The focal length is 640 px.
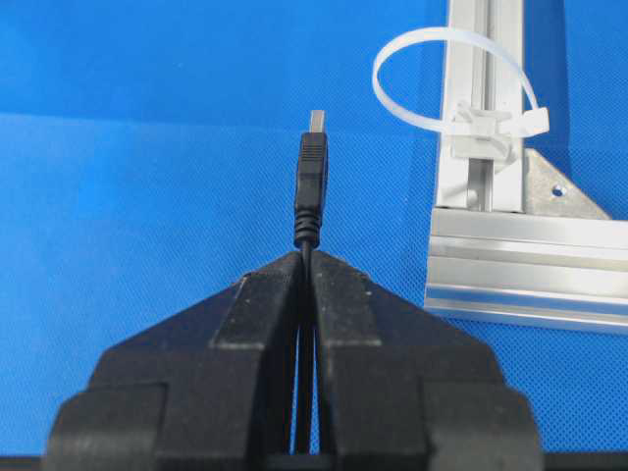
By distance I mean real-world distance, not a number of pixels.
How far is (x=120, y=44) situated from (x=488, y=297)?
22.9 cm

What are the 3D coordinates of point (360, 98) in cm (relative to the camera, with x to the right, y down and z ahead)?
(2.3, -6.6, 28.8)

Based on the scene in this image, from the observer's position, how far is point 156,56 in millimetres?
319

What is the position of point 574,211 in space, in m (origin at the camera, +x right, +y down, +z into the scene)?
(0.092, -0.012, 0.223)

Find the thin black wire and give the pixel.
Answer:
(309, 182)

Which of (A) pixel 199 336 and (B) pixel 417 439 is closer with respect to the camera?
(B) pixel 417 439

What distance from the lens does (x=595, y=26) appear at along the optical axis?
28.9 cm

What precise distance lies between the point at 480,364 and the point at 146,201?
0.726 feet

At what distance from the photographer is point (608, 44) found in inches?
11.13

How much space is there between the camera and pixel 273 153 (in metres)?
0.280

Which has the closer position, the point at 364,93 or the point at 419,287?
the point at 419,287

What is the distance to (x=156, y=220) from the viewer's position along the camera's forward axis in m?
0.272

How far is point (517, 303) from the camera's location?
21.2 cm

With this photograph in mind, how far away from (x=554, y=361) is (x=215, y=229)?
0.140m

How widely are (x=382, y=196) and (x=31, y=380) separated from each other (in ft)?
0.510

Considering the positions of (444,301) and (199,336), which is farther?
(444,301)

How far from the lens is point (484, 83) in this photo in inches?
9.92

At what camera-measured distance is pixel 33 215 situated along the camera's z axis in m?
0.282
